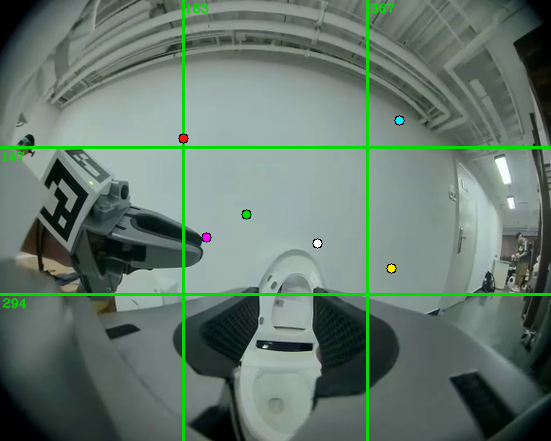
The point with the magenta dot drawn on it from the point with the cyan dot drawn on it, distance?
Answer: 199.6 centimeters
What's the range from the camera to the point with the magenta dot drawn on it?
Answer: 81.7 centimeters
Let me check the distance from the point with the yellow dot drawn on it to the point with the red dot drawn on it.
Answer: 183.6 centimeters
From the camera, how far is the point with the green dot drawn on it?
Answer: 84.2 centimeters
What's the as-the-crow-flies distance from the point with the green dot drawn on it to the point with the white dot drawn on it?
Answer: 47.3 centimeters
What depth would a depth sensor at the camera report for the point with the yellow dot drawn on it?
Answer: 90.7 centimeters
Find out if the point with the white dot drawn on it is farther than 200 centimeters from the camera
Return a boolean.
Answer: false
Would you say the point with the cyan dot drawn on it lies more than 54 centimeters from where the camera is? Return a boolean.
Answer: true
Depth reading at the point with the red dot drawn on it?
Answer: 82.9 centimeters
